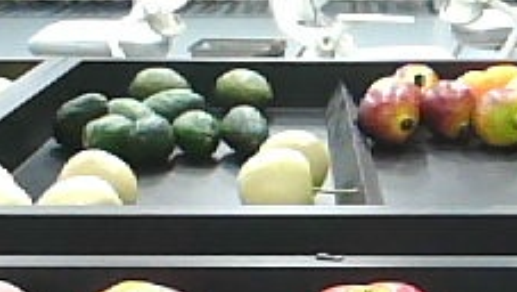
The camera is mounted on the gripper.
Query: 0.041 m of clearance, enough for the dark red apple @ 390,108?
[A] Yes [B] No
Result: [B]
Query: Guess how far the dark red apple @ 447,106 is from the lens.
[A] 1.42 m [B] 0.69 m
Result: [A]
